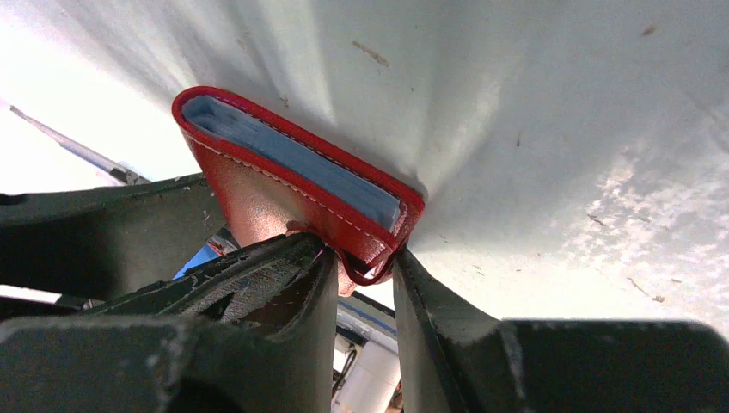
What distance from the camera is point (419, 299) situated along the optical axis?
0.291ft

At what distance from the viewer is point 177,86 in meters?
0.13

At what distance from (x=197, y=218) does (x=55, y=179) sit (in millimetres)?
607

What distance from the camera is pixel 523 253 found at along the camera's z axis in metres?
0.10

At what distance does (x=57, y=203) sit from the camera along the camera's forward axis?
128 mm

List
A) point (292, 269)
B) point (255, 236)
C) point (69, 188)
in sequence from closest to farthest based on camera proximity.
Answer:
point (292, 269)
point (255, 236)
point (69, 188)

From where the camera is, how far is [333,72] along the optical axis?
78mm

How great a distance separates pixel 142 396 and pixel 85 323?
0.40 inches

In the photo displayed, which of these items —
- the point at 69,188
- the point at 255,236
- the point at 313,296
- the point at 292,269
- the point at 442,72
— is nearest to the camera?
the point at 442,72

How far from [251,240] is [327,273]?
73mm

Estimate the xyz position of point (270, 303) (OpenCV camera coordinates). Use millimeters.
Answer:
(-23, 22, 87)

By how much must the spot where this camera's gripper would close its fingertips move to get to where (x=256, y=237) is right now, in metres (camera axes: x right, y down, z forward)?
(-0.048, -0.004, 0.013)

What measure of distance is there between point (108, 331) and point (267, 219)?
0.347ft

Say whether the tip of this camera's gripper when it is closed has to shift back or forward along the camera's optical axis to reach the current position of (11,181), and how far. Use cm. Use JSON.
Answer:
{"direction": "forward", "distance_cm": 39.0}

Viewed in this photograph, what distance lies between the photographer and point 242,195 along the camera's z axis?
0.13 m

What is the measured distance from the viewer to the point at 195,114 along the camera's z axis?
0.11m

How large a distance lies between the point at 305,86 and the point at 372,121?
0.02 metres

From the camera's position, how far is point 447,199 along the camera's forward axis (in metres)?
0.10

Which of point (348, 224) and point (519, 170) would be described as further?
point (348, 224)

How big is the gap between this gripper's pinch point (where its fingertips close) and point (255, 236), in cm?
5.1

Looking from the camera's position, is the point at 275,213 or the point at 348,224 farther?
the point at 275,213

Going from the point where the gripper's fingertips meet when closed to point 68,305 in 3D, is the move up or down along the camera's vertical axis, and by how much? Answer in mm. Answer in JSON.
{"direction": "down", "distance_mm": 24}

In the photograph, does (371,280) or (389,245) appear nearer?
(389,245)

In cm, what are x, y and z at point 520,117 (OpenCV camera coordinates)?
(2.7, -1.6, 6.4)

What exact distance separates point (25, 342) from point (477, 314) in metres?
0.07

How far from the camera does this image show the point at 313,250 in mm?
126

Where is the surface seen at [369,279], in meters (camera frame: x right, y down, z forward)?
(0.001, 0.026, 0.137)
